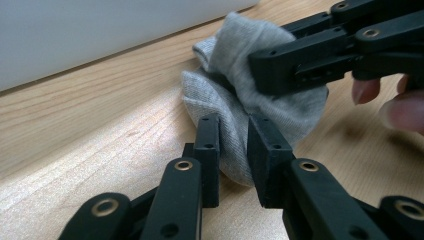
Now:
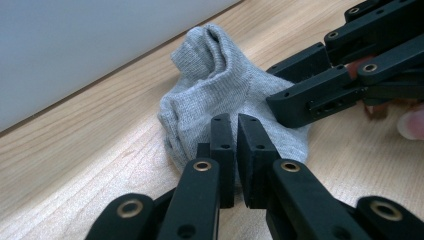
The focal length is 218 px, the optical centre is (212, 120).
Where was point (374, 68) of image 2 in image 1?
moved
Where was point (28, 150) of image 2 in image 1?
[26, 116]
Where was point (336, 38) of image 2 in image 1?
moved
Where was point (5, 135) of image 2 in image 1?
[1, 97]
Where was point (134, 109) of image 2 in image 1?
[141, 91]
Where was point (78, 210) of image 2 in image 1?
[77, 183]
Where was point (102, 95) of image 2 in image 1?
[109, 73]
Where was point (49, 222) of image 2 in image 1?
[45, 192]
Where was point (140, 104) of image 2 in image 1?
[147, 88]
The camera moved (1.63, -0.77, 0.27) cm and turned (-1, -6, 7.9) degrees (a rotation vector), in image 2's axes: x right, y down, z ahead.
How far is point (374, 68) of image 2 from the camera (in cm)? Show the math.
Same point in image 1: it moved, so can't triangulate
Estimated depth: about 9.4 cm
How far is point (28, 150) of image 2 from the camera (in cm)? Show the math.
Same point in image 1: (26, 116)
Lens distortion: small
Without the rotation = (26, 116) rotated by (1, 6, -7.9) degrees = (63, 135)
Shift in x = 63 - 28 = 35 px
Pixels from centre = 63 - 212 = -149 px
Depth = (focal length * move right - pixels from centre * move ahead) / shift = (218 * 1.63 - (-149) * 0.27) / 35 = (355.34 - (-40.23)) / 35 = 395.57 / 35 = 11.3 cm
